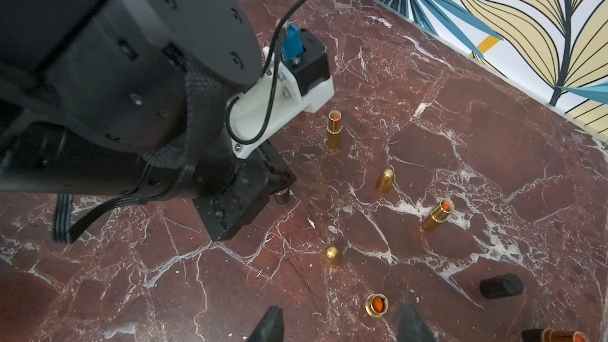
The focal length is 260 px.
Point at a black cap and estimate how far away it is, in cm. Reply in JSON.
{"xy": [502, 286], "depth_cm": 26.9}
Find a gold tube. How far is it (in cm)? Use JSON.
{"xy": [442, 209], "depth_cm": 28.7}
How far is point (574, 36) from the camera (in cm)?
39.7
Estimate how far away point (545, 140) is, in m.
0.410
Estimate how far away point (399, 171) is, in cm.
37.3
